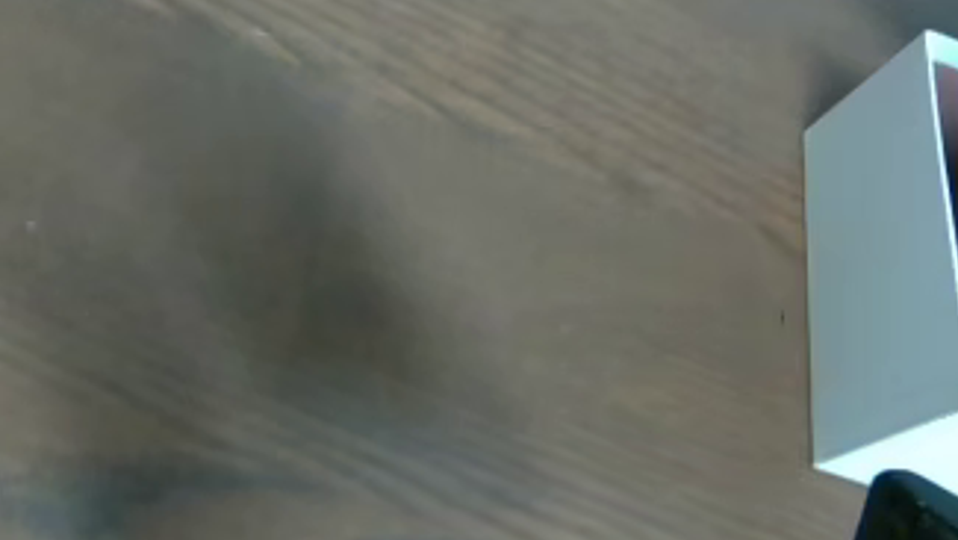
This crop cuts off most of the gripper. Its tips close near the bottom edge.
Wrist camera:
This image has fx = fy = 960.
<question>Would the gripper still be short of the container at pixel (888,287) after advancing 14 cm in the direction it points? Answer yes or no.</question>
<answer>Yes.</answer>
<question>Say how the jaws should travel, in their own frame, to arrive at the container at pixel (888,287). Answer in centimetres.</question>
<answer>Right by 21.8 cm; down by 14.7 cm; forward by 27.9 cm.</answer>
